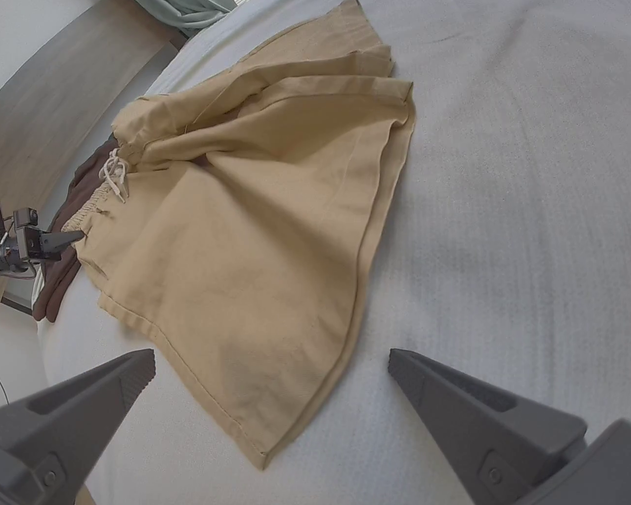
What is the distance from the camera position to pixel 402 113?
0.442 ft

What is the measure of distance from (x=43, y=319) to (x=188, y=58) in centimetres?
88.6

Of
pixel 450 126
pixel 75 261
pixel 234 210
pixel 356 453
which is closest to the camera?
pixel 356 453

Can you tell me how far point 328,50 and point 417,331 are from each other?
23.6cm

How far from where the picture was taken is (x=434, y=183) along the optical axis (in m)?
0.11

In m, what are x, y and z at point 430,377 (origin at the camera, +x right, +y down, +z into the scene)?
(0.036, 0.038, 0.072)

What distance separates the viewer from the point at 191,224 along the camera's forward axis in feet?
0.60

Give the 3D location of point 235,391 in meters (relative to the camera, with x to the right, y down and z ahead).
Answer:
(-0.038, 0.073, 0.118)

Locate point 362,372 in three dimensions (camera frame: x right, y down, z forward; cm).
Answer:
(2.0, 4.8, 9.8)

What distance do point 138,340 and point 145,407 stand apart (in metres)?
0.06

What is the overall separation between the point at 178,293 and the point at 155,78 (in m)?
1.23

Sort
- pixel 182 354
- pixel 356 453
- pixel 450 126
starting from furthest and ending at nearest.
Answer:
pixel 182 354, pixel 450 126, pixel 356 453

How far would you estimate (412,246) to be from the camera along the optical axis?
0.357 feet

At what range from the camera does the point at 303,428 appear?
0.321 feet

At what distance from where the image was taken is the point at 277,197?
5.62 inches

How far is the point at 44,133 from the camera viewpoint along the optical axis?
503mm

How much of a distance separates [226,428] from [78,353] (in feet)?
0.86

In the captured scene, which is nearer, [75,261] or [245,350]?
[245,350]

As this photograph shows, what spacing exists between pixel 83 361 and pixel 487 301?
14.14 inches

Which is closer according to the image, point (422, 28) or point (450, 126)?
point (450, 126)

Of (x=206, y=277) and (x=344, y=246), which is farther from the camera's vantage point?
(x=206, y=277)

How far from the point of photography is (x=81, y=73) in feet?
1.86

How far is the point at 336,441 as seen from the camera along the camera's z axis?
0.09 metres
